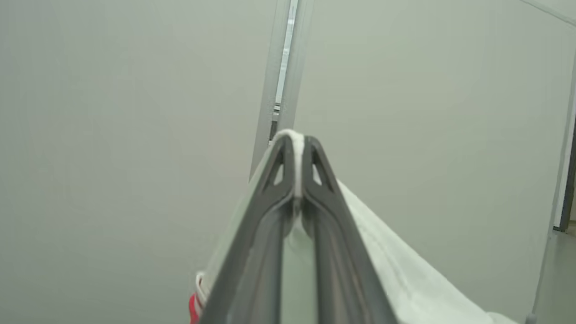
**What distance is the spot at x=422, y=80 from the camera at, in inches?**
About 31.4 inches

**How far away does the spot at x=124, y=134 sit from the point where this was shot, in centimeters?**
About 59.8 centimeters

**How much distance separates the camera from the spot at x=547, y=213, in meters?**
About 1.023 meters

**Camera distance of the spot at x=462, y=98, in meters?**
About 0.849 meters

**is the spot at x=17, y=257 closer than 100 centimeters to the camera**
Yep

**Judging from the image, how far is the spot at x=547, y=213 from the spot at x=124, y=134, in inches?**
About 51.1 inches

